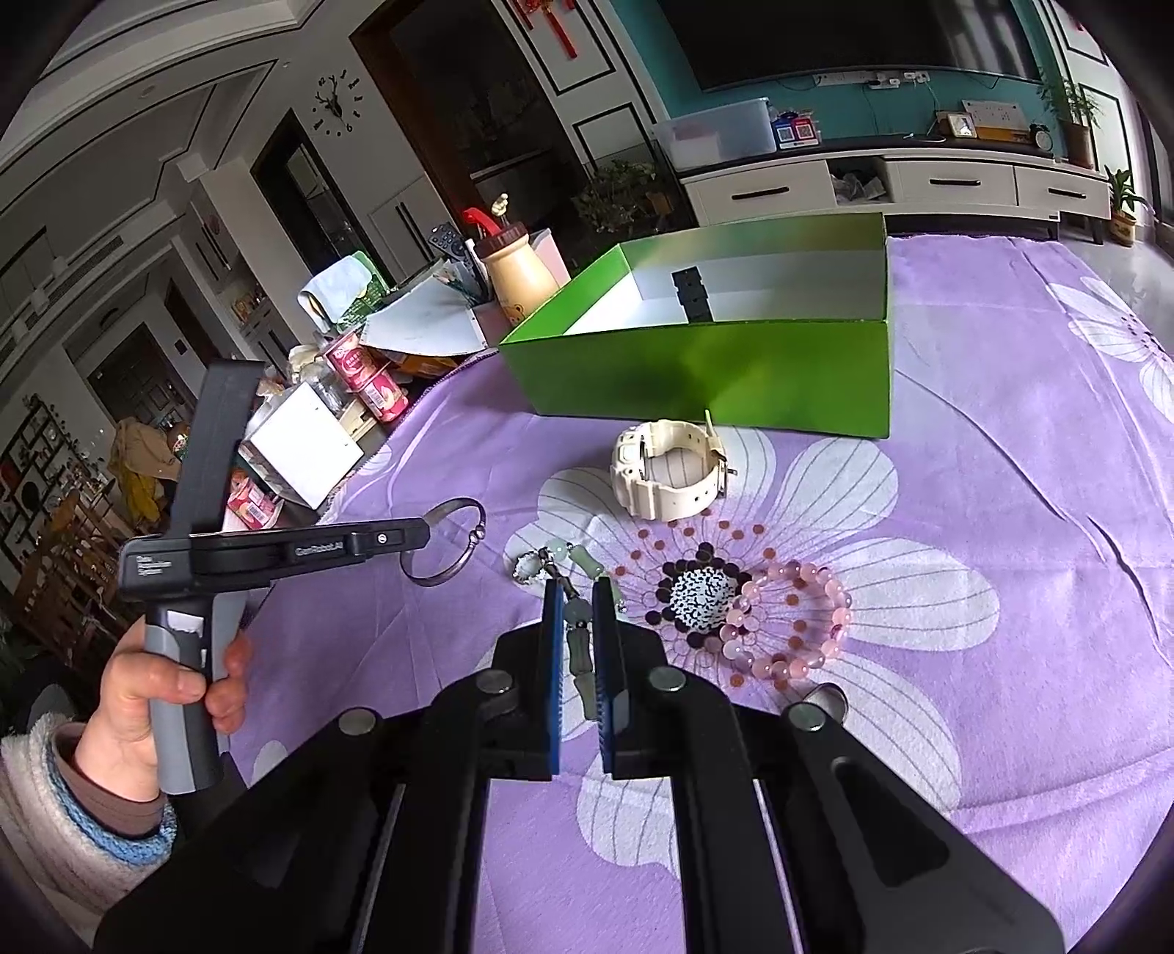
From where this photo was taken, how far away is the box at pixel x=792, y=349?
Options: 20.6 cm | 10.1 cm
20.6 cm
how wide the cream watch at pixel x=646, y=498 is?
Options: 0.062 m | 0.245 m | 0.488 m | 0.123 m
0.062 m
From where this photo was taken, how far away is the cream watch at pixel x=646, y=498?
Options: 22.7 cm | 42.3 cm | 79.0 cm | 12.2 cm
22.7 cm
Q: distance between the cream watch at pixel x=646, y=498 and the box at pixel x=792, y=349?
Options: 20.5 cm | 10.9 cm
10.9 cm
